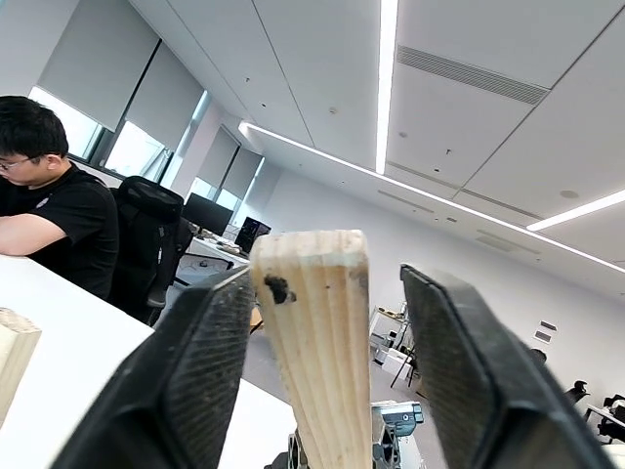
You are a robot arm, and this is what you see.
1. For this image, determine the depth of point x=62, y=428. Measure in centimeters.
About 38.4 cm
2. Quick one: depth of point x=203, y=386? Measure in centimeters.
About 6.2 cm
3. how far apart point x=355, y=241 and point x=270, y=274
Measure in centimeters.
About 2.6 cm
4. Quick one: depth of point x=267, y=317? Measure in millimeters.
About 88 mm
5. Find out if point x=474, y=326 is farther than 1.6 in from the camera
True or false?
True
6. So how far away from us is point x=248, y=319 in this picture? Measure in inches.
About 3.6 in
